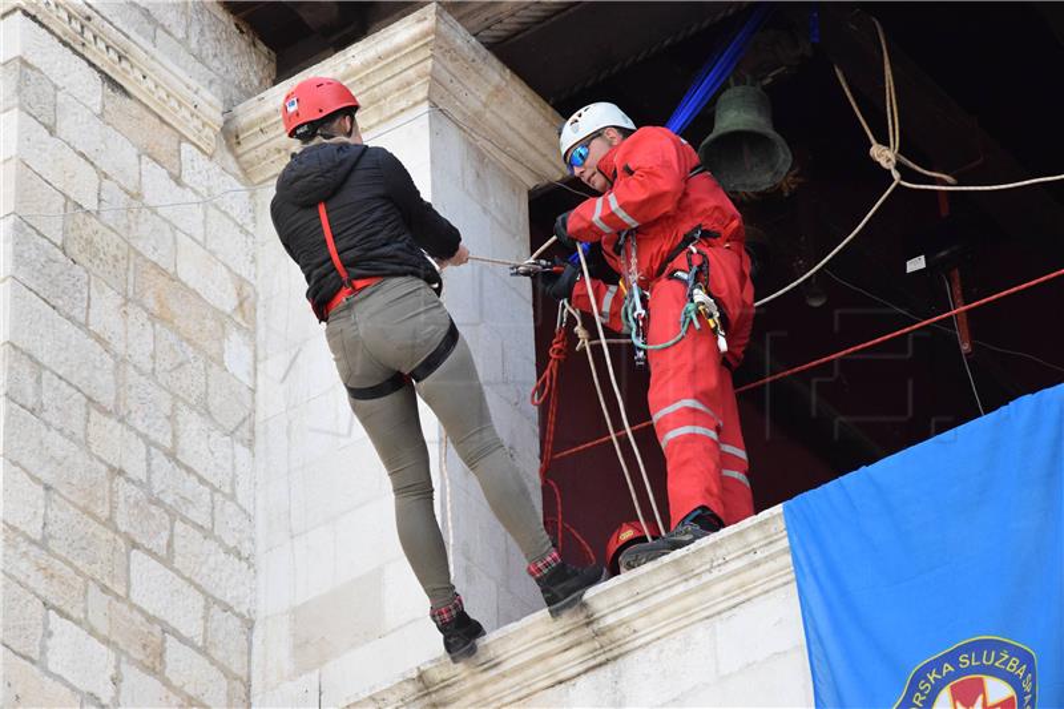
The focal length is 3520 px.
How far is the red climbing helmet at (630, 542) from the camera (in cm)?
1208.2
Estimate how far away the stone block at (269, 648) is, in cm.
1203.8
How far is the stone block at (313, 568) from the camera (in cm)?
1215.0
